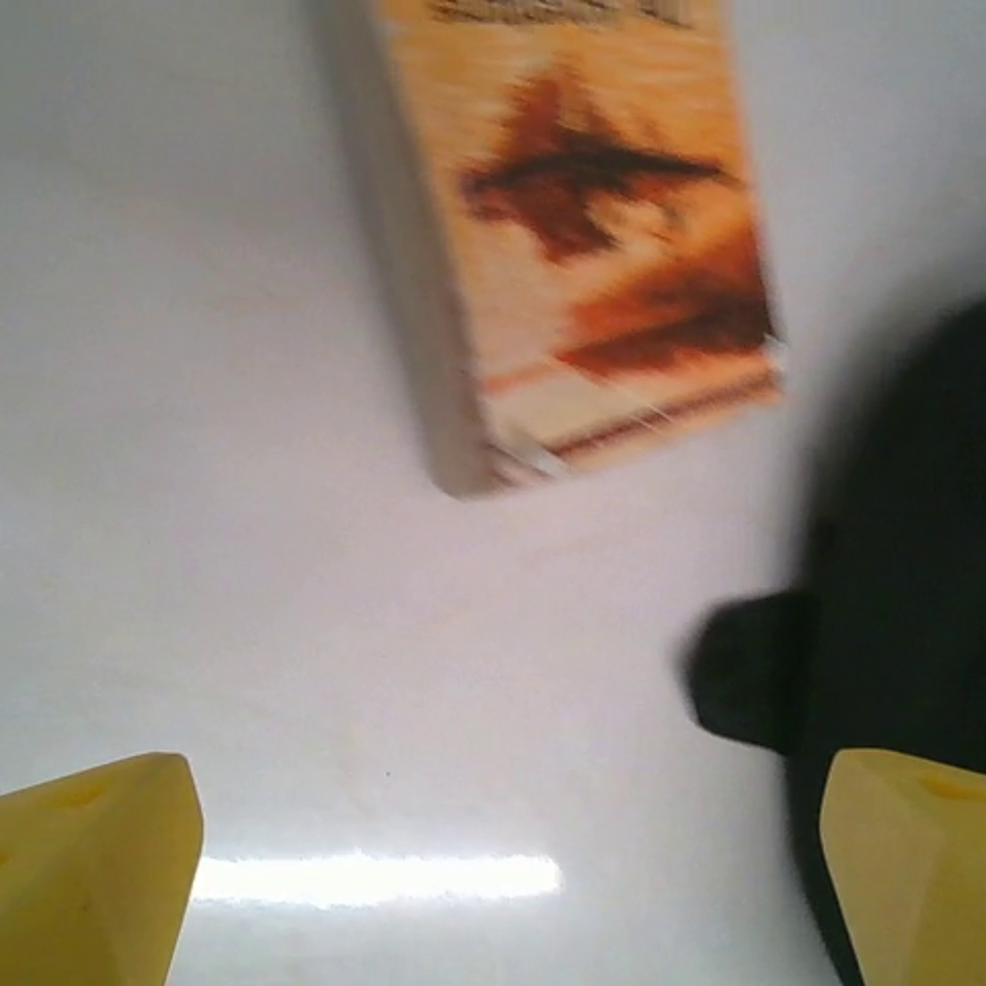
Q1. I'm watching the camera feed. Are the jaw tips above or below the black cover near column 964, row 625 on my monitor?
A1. Below.

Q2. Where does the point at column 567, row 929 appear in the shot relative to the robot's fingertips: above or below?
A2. Below.

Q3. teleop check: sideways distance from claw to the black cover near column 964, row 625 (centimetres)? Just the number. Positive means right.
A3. +13.8

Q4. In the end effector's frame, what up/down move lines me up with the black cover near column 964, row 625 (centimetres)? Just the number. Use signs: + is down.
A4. +6.9

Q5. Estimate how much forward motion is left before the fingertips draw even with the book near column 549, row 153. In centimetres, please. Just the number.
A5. 13.4

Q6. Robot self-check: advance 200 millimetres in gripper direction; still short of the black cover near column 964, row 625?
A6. Nope.

